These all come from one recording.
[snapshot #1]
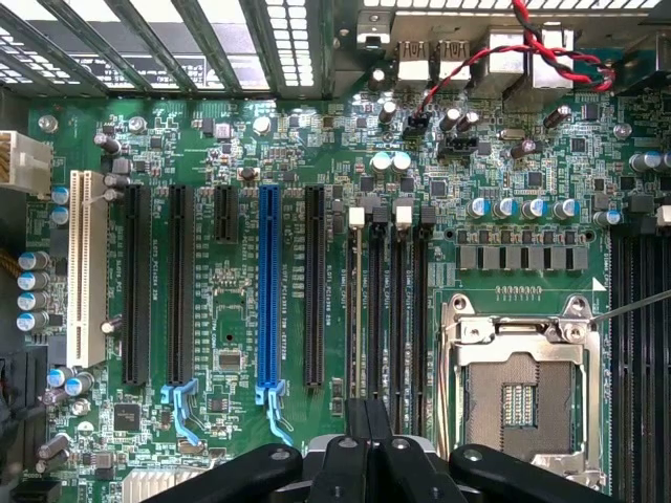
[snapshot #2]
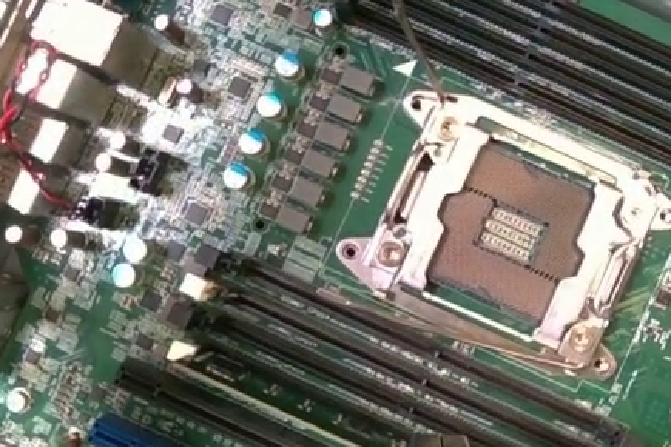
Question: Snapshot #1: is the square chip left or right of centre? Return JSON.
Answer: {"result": "left"}

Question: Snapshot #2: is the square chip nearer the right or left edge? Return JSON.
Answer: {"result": "right"}

